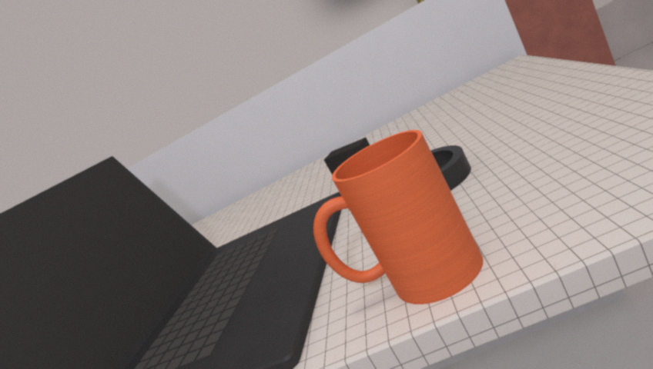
Q: distance between point (430,216) and the mug at (403,221)? Report lengths in cm.
Answer: 1.9cm
What depth would a depth sensor at the camera report for the laptop at (150,282)? Report lengths in cm.
Answer: 59.3cm
Estimate depth: point (446,226). Report lengths in cm.
Answer: 32.7cm
How far from the camera would you say point (137,314) is? Report lengths in cm.
Answer: 54.6cm
